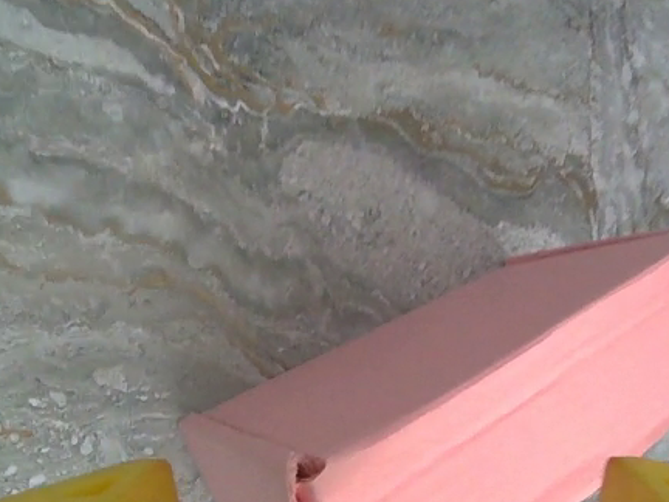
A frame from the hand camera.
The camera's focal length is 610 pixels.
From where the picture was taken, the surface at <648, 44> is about 33.0 centimeters away.
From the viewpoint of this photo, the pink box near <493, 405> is 13.0 centimeters away.
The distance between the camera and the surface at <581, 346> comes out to 14.3 centimeters.
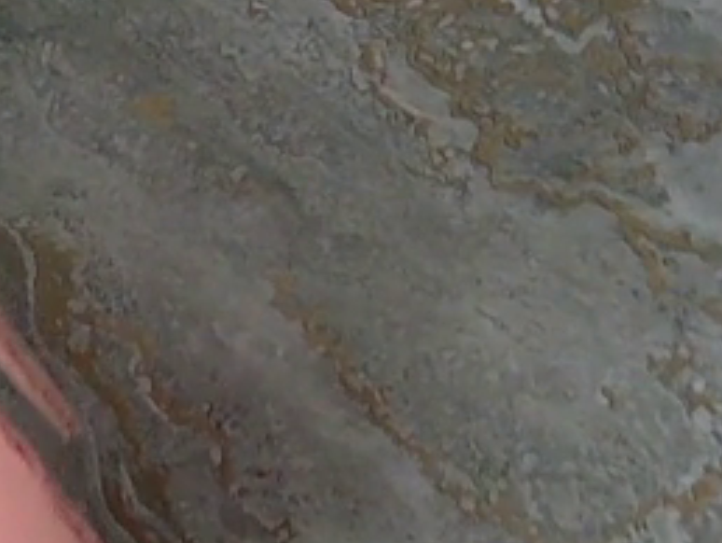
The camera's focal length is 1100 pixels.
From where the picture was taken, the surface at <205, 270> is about 21.4 centimeters away.
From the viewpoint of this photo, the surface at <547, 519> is 19.3 centimeters away.
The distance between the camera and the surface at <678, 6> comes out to 20.4 centimeters.
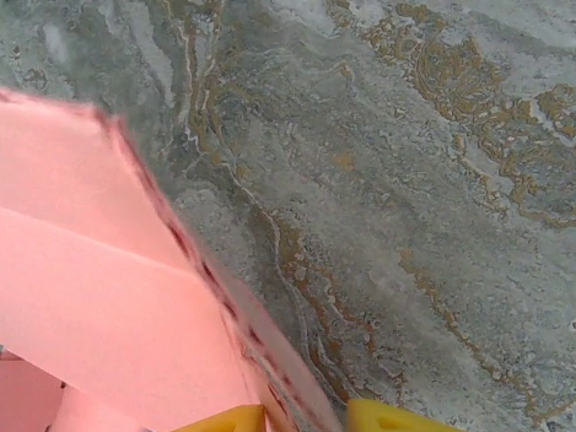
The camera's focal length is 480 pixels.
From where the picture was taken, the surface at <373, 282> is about 18.5 centimeters away.
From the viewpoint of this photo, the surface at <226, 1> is 24.0 centimeters away.
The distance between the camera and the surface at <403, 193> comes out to 18.6 centimeters.
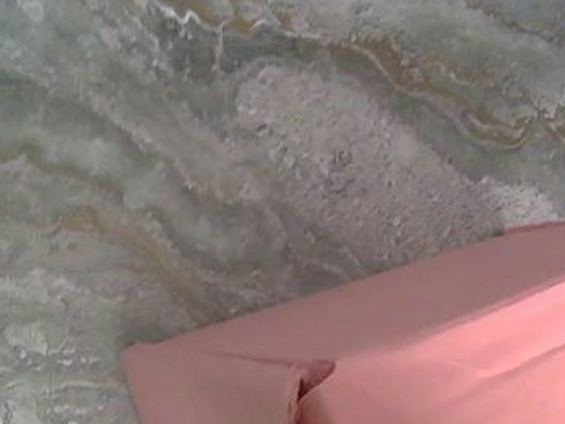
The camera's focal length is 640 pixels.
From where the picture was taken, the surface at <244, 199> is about 20.2 centimeters away.
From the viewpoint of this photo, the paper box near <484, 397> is 9.8 centimeters away.
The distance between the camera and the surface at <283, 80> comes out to 21.4 centimeters.
